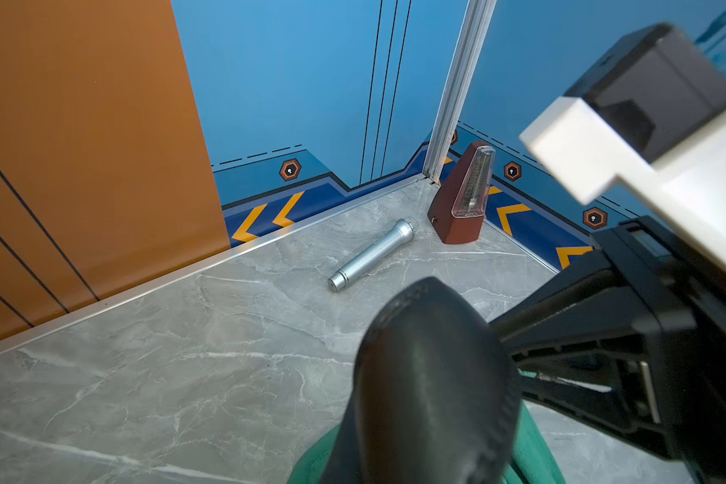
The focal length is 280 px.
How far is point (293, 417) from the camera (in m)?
0.360
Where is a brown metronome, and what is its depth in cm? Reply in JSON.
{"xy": [457, 210], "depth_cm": 60.8}
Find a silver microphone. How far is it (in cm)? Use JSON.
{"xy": [401, 235], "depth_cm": 58.3}
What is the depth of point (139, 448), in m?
0.316
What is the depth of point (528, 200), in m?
0.704
